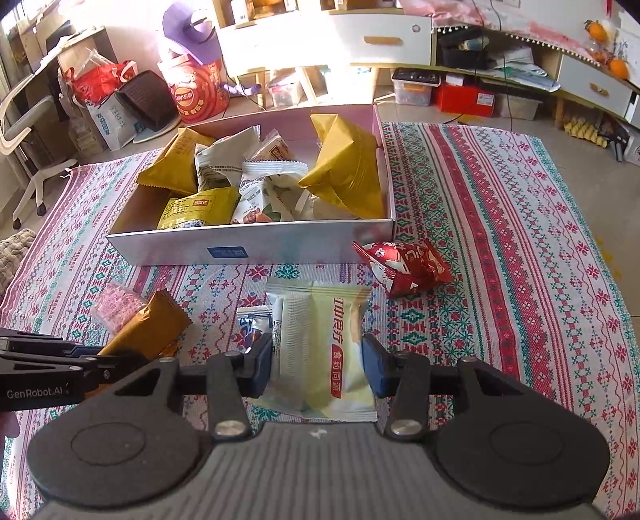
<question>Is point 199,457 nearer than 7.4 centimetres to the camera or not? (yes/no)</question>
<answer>Yes</answer>
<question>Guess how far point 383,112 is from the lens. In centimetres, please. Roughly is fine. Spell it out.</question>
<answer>One hundred centimetres</answer>
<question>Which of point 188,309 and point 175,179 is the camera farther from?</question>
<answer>Point 175,179</answer>
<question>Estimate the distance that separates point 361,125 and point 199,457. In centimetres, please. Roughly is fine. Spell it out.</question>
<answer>Thirty-five centimetres</answer>
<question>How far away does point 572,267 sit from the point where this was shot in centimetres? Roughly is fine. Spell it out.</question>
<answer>Twenty centimetres</answer>
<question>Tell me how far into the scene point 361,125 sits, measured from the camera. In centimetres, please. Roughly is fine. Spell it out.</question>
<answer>Thirty-two centimetres</answer>
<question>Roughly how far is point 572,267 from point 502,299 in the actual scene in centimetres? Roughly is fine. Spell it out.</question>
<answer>Ten centimetres</answer>
